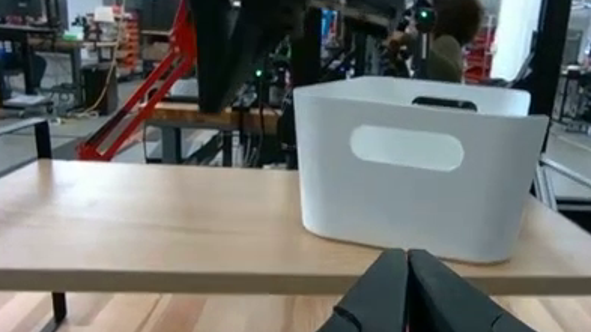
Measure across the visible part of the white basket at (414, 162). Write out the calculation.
Physical size ≈ 12.7 cm
Opposite edges: (298, 157), (531, 179)
Size in pixels = sqrt((531 - 298)^2 + (179 - 157)^2) = 234 px
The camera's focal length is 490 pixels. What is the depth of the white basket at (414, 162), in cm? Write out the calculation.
Distance = focal length * physical size / size in pixels = 490 * 12.7 / 234 = 26.6 cm
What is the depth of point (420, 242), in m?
0.267
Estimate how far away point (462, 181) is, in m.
0.241
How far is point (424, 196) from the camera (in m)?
0.256
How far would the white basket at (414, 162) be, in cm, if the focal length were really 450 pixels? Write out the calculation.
Distance = focal length * physical size / size in pixels = 450 * 12.7 / 234 = 24.4 cm
